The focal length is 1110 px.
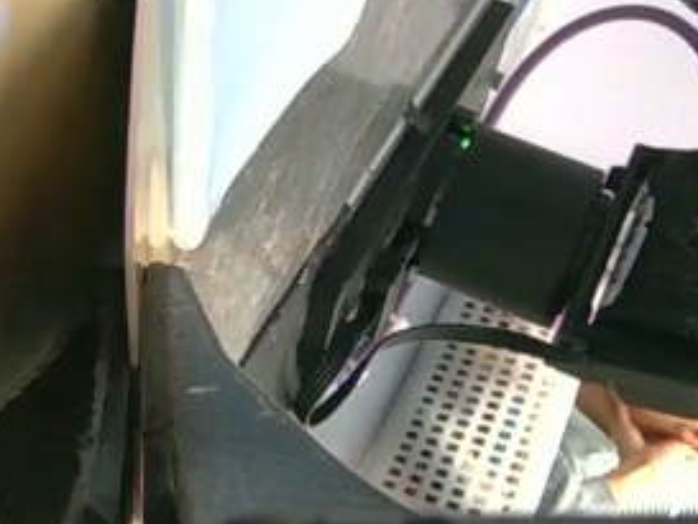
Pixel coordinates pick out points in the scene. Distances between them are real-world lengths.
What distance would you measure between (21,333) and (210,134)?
0.050m

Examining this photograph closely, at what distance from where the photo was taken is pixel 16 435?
86 millimetres

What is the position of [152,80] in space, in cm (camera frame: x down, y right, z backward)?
(-2.3, -2.5, -13.6)

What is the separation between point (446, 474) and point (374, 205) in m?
0.409

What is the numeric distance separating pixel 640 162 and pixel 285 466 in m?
0.357

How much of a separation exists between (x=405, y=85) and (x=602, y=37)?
38.5 centimetres

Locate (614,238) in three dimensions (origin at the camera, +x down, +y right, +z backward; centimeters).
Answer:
(-0.9, 8.8, -40.0)

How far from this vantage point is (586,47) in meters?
0.724

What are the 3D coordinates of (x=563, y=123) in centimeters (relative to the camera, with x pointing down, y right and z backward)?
(-9.3, 13.7, -76.1)

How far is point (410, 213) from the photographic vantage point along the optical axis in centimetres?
40.6

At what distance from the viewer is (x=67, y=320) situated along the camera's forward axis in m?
0.140

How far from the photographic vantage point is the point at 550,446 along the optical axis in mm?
766

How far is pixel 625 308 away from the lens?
385 mm

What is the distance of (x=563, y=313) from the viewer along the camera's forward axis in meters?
0.408

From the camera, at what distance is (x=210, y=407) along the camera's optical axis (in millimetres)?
95

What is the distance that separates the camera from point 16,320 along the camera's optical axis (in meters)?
0.124
